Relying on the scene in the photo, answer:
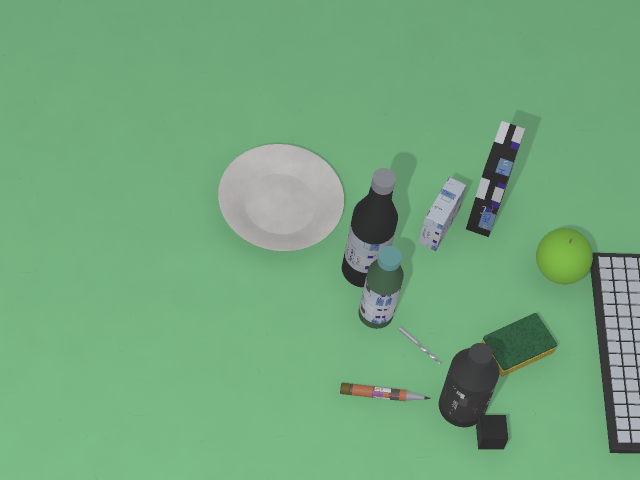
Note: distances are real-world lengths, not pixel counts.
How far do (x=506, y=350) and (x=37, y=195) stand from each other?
676 millimetres

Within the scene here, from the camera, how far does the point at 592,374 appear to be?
2.70m

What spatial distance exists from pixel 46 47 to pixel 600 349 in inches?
35.46

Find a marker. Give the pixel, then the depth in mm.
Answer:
(379, 392), 2638 mm

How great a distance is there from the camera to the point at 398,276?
8.556 ft

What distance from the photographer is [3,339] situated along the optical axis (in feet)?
8.66

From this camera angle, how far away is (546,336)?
8.841ft

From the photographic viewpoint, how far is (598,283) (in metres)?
2.76

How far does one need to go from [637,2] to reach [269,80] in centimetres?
58.6

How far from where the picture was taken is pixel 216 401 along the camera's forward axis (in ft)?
8.61

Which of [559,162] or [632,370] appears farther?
[559,162]

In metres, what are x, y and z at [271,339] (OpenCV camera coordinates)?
(-0.065, 0.133, 2.679)

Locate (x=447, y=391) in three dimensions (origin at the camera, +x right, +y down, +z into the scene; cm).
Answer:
(16.5, 19.6, 259.5)

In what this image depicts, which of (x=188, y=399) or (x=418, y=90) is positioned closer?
(x=188, y=399)

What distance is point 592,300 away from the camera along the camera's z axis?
2759mm

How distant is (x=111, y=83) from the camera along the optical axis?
9.409 feet

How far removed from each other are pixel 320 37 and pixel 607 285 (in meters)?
0.57

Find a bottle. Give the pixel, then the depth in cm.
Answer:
(469, 385), 254.8 cm
